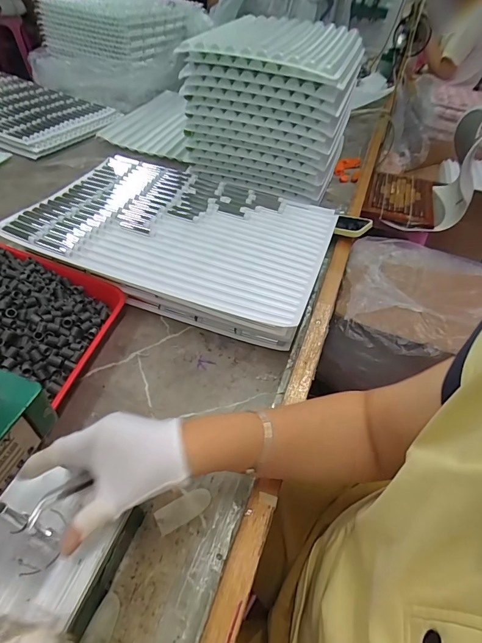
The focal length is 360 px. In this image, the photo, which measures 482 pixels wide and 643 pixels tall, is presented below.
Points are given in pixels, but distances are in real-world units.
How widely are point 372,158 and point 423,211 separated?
0.312 metres

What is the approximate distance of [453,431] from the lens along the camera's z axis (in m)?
0.244

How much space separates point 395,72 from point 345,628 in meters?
1.858

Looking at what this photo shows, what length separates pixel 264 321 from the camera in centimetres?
46.9

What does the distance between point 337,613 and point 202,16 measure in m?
1.485

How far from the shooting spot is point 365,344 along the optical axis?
889 millimetres

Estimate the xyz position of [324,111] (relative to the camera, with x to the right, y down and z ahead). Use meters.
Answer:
(0.156, -0.390, 0.660)

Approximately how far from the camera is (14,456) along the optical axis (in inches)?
7.09

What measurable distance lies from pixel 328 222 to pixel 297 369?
314mm

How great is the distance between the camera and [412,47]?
1.481 meters

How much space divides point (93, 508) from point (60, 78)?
1357 mm

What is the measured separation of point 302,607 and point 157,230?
546mm

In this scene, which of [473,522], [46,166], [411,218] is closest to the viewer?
[473,522]

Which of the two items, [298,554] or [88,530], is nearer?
[88,530]

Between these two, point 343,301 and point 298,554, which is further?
point 343,301

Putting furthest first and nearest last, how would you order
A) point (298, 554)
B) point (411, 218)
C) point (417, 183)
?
point (417, 183) → point (411, 218) → point (298, 554)

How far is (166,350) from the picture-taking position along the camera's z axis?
530 mm

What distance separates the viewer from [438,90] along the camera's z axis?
6.031 feet

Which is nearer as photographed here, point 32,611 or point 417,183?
point 32,611

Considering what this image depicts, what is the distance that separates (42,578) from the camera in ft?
0.974

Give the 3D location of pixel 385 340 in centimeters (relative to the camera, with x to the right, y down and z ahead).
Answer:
(35.3, 4.7, 87.0)

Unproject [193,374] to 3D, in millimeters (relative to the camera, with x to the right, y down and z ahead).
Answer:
(-67, 75, 501)

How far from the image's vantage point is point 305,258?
58.5cm
